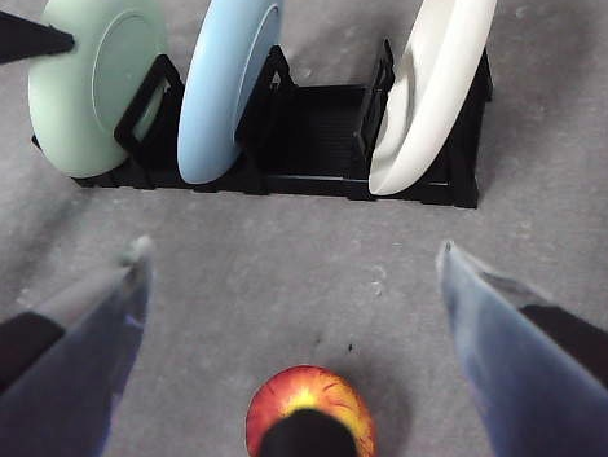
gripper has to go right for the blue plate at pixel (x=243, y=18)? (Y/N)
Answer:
N.
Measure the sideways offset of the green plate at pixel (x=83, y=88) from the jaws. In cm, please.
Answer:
Left by 17.5 centimetres.
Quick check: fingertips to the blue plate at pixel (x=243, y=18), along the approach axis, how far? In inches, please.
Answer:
11.3 inches.
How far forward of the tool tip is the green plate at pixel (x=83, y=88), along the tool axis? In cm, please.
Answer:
34.7 centimetres.
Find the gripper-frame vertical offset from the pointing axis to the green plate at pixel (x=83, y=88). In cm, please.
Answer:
Down by 5.7 centimetres.
